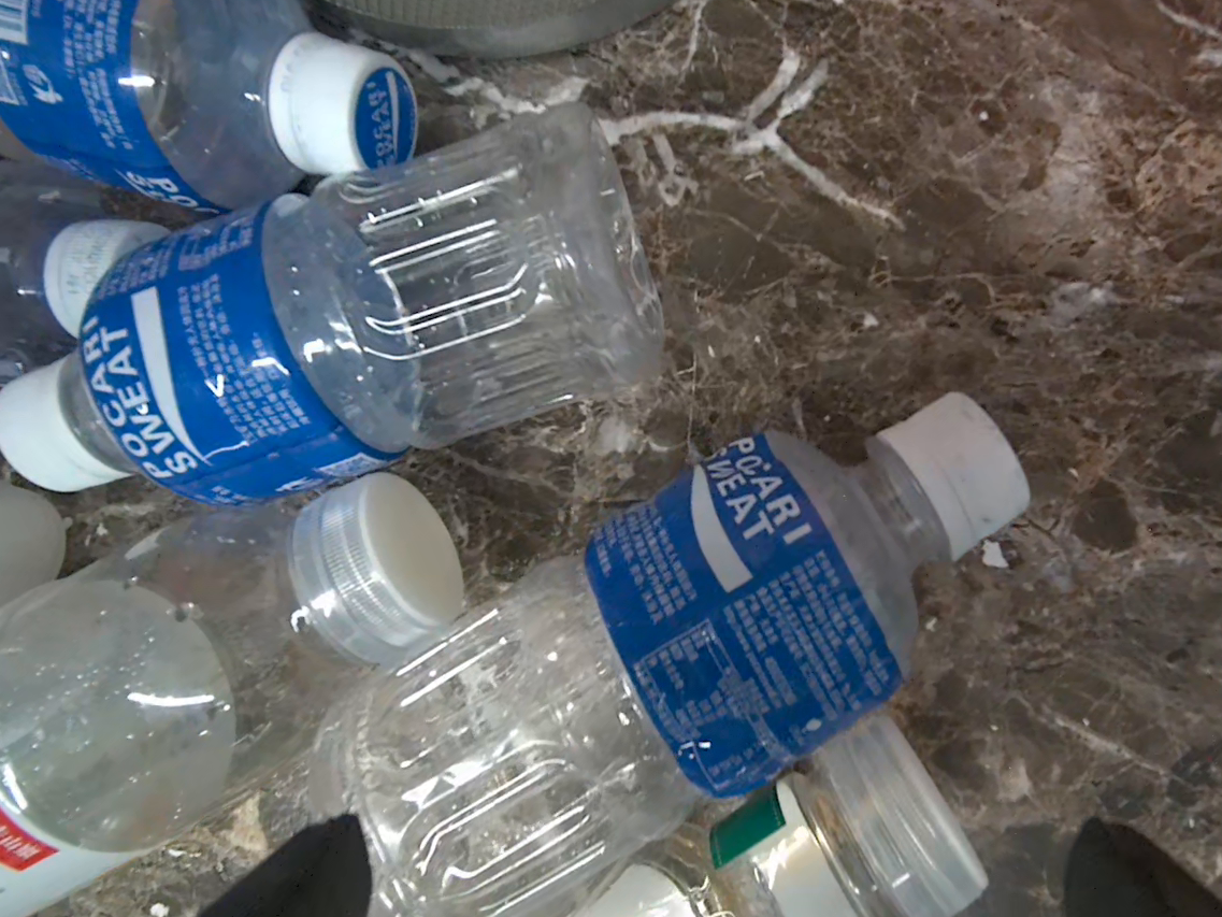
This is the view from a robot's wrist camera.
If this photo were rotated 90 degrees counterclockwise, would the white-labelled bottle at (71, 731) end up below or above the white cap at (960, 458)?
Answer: below
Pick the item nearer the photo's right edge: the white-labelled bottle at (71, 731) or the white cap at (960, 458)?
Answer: the white cap
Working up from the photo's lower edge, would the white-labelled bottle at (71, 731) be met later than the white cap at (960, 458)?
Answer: no
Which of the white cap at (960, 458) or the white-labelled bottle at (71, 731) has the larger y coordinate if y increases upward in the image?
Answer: the white cap
